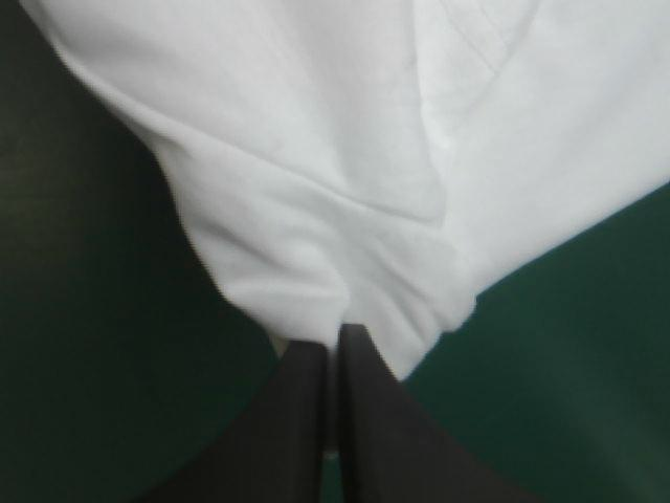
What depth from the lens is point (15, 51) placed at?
124 mm

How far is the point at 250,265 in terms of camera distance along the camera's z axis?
0.111 metres

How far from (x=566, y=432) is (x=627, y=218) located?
0.313ft

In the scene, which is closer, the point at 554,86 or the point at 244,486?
the point at 244,486

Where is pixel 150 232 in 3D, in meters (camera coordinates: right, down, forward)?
(-0.051, 0.002, 0.148)

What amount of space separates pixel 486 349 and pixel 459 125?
9.7cm

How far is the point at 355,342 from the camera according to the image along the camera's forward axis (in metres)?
0.105

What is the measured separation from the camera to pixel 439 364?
7.46 inches

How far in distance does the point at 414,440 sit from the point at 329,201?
0.055m

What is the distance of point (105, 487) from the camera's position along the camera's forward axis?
18.3 centimetres

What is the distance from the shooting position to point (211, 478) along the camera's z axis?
0.206 feet

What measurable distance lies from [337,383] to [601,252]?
122mm

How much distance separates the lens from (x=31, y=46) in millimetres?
124

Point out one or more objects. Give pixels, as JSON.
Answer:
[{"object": "T-shirt", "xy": [345, 178]}]

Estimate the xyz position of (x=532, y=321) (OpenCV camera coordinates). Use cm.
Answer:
(7.3, 3.5, 19.0)

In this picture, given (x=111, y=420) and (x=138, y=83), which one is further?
(x=111, y=420)

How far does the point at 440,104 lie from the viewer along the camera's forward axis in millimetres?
126
